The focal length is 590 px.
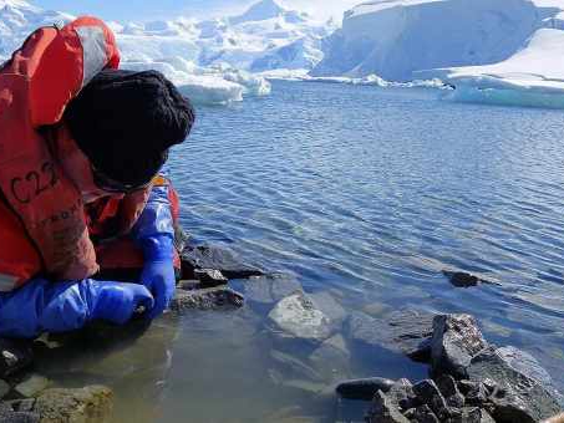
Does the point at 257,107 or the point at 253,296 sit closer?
the point at 253,296

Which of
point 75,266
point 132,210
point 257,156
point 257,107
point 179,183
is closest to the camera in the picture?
point 75,266

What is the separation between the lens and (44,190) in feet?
8.82

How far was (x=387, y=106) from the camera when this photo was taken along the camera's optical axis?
3708 centimetres

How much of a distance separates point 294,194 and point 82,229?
6.06 meters

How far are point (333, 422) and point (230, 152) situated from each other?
10.1 meters

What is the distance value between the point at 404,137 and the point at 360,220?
11537mm

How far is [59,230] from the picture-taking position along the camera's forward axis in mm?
2833

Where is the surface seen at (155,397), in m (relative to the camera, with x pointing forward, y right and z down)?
(3.19, -0.69, 1.01)

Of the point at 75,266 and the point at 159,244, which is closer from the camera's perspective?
the point at 75,266

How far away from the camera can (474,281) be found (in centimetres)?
569

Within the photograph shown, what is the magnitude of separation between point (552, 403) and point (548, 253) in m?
4.07

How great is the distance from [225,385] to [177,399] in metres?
0.31

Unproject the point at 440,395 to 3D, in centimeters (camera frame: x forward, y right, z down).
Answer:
(308, 81, 94)

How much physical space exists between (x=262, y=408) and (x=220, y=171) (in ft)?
24.9

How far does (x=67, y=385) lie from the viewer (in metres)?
3.19

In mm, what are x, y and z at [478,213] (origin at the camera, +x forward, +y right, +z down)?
(8798, 2876, 27)

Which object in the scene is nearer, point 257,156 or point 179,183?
point 179,183

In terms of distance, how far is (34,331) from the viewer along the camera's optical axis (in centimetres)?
305

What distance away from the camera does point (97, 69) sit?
261 centimetres

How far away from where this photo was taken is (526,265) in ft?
21.4

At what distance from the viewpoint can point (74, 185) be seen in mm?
2828

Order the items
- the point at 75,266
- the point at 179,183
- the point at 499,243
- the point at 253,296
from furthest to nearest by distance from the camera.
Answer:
the point at 179,183 > the point at 499,243 > the point at 253,296 > the point at 75,266
